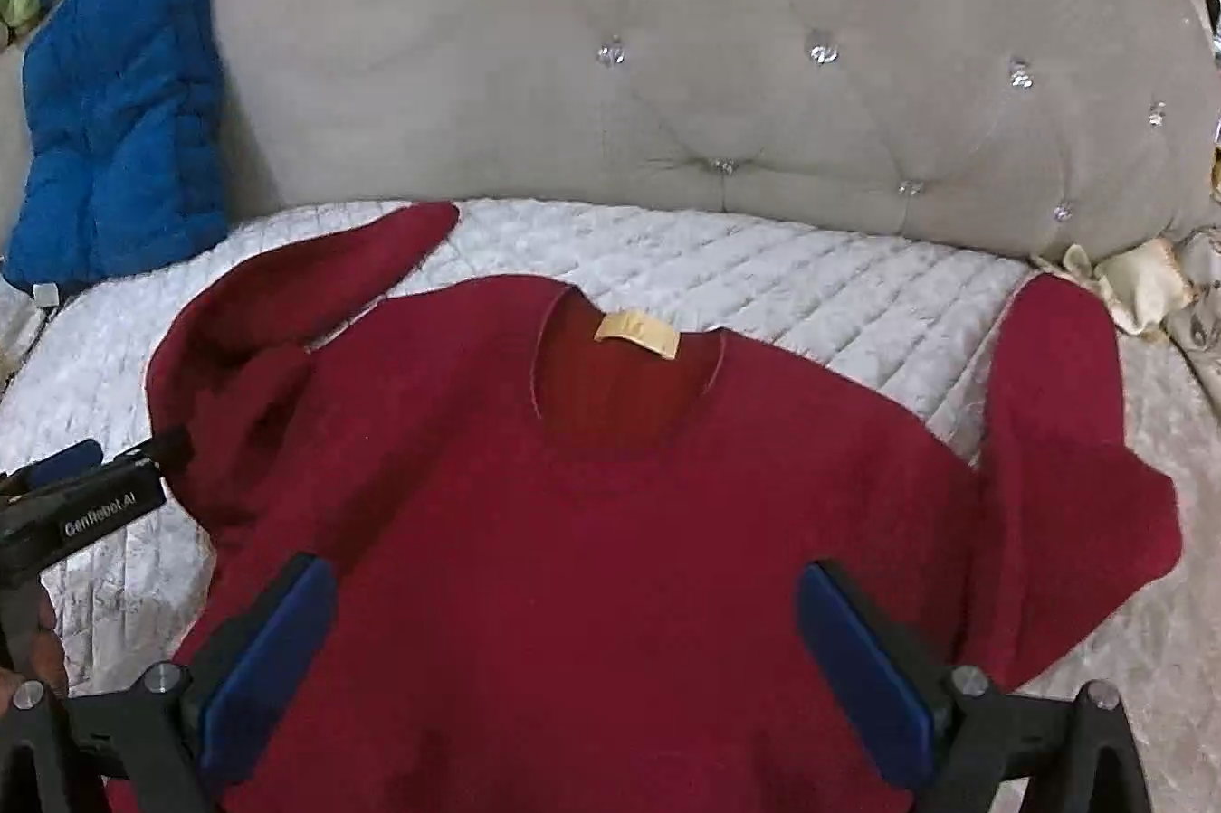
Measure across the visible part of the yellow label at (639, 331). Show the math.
Actual size: about 4.5 cm
Edge pixels: (601, 321), (679, 342)
Size in pixels = sqrt((679 - 601)^2 + (342 - 321)^2) = 81 px
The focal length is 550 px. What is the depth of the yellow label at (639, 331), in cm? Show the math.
Distance from the camera = focal length * actual size / size in pixels = 550 * 4.5 / 81 = 30.6 cm
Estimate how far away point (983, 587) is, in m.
0.164
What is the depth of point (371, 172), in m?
0.505
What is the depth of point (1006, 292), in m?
0.308
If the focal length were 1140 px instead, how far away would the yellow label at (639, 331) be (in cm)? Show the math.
Distance from the camera = focal length * actual size / size in pixels = 1140 * 4.5 / 81 = 63.3 cm
